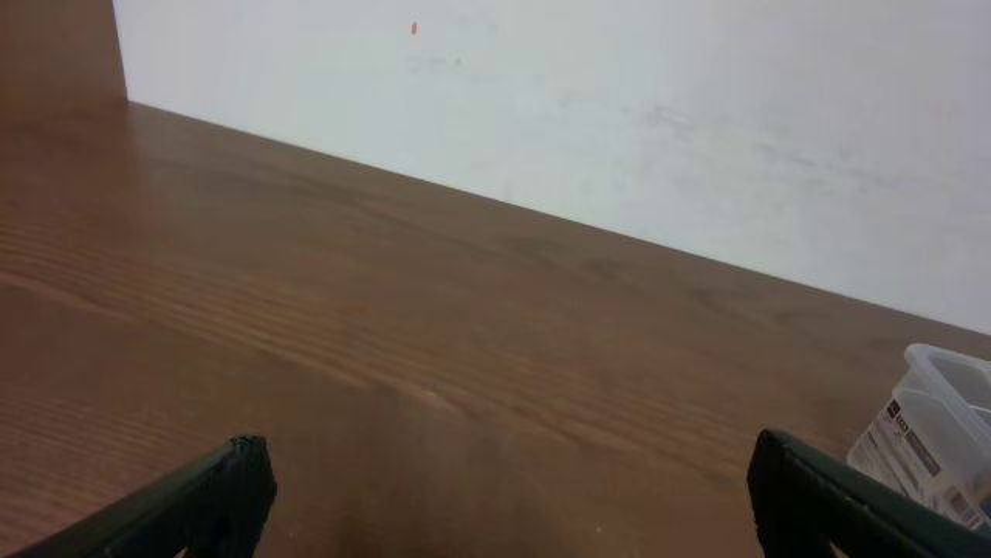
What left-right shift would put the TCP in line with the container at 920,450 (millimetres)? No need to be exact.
253 right
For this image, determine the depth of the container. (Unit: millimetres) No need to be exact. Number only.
298
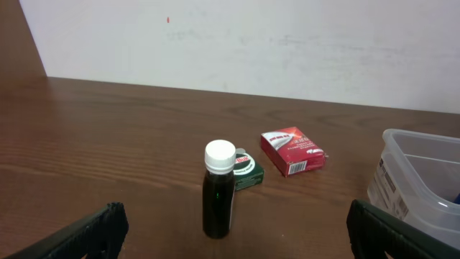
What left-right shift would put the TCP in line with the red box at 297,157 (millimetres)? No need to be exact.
100 right
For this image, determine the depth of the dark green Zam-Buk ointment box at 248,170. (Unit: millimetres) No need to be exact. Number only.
324
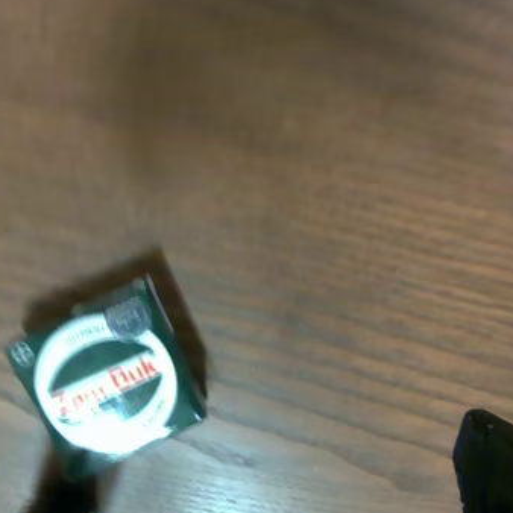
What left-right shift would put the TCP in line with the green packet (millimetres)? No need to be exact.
40 left
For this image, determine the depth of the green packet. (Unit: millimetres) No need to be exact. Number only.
195
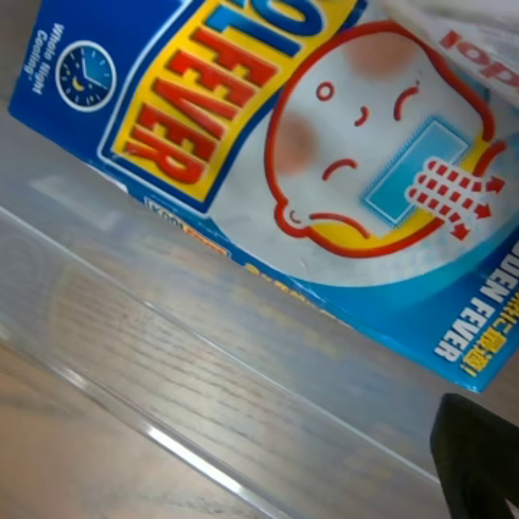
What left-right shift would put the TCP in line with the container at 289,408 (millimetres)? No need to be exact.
35 right
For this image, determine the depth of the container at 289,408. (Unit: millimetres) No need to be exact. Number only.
186
